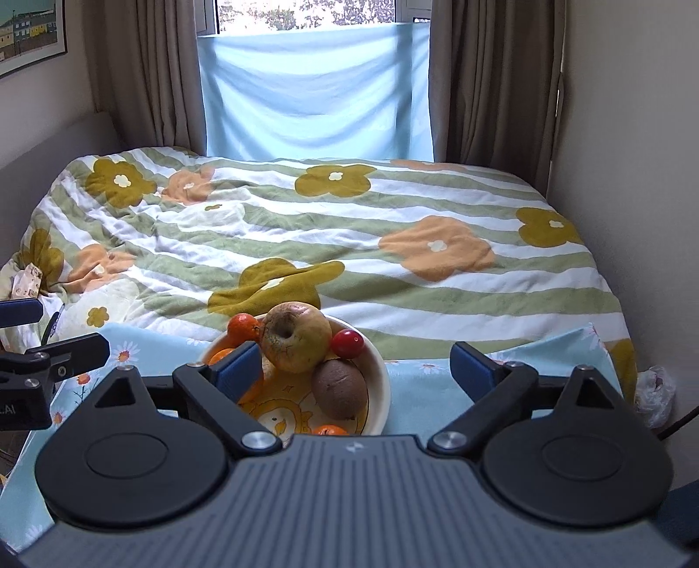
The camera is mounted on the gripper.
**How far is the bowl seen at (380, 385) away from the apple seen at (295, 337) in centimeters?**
It comes to 9.0 centimeters.

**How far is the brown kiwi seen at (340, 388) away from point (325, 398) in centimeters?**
It comes to 1.7 centimeters.

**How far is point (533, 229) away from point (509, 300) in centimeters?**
It comes to 33.8 centimeters.

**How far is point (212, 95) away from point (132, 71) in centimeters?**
It comes to 44.8 centimeters.

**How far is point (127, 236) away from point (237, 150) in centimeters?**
It comes to 81.2 centimeters.

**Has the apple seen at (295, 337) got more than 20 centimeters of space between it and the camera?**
yes

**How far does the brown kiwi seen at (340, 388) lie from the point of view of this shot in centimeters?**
I'd estimate 27.4 centimeters.

